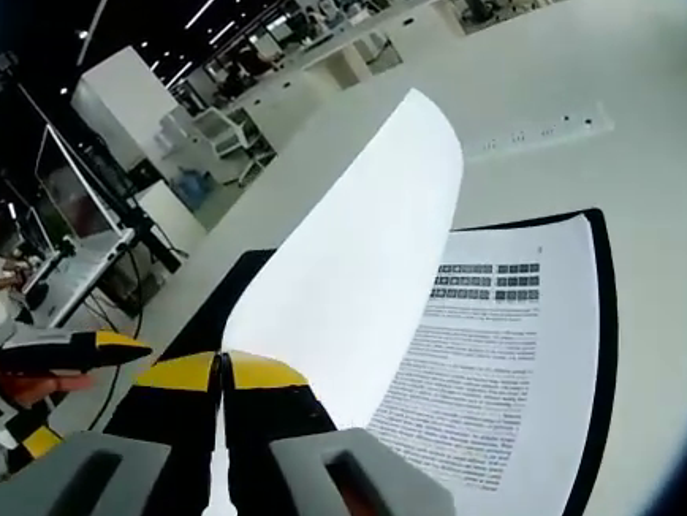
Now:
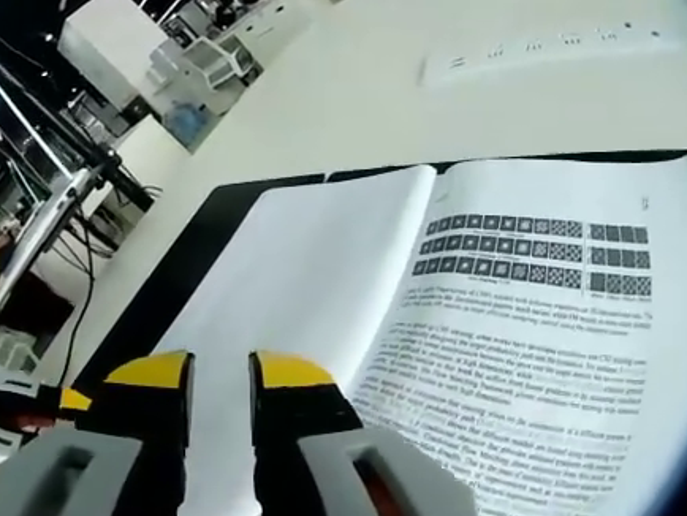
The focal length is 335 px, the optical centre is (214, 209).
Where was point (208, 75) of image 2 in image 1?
[215, 144]
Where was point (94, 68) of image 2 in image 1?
[104, 127]
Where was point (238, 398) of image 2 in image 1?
hidden
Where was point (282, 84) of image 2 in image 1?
[296, 168]
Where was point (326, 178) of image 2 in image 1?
hidden
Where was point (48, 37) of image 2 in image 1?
[63, 90]
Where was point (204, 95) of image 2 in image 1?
[210, 164]
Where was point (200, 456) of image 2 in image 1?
hidden
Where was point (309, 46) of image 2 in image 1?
[318, 134]
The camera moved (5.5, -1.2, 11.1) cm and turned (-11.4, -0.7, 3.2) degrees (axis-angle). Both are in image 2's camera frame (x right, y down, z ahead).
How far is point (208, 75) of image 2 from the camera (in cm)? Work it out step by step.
Same point in image 1: (215, 144)
Lens distortion: too large to triangulate
Estimated depth ~ 323.6 cm
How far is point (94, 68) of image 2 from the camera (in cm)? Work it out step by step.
Same point in image 1: (104, 127)
Lens distortion: too large to triangulate
Estimated depth ~ 418.2 cm
